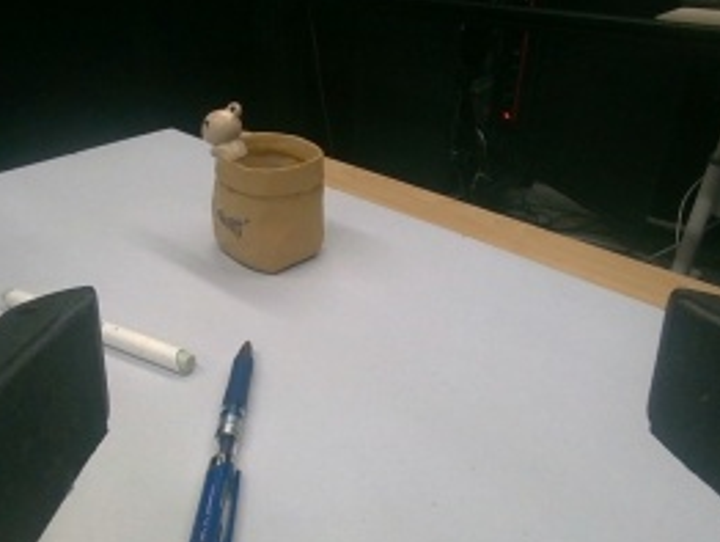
Side to side, the width of the tan bear-shaped pen holder at (267, 182) is about 0.073 metres.
The camera depth at the tan bear-shaped pen holder at (267, 182) is 0.386 metres.
